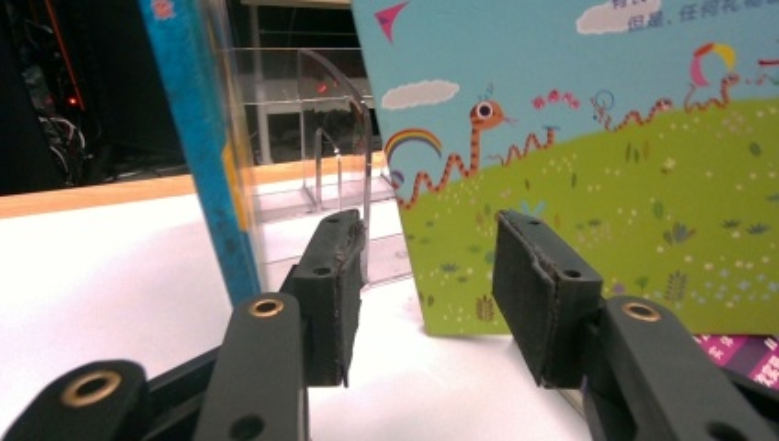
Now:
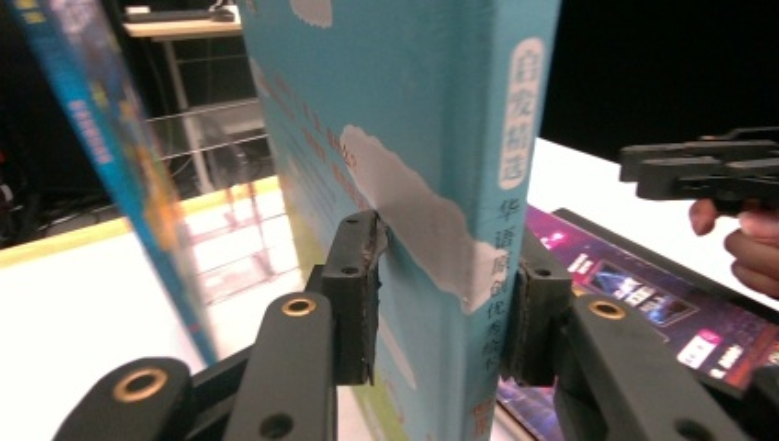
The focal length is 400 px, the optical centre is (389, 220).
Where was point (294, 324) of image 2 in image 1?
on the gripper
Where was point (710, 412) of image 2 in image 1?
on the gripper
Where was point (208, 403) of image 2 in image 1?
on the gripper
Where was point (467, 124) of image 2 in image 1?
moved
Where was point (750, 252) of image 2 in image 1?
out of view
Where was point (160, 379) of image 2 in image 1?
on the gripper
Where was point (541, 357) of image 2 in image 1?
on the gripper
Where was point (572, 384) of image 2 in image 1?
on the gripper
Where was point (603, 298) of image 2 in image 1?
on the gripper
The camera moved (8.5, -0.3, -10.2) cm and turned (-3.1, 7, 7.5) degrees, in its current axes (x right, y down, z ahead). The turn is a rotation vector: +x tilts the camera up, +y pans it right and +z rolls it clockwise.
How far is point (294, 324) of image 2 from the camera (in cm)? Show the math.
In image 1: it moves with the camera, so can't triangulate
Estimated depth ~ 6.6 cm
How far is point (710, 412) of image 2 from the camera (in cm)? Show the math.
In image 1: it moves with the camera, so can't triangulate
Estimated depth ~ 5.0 cm
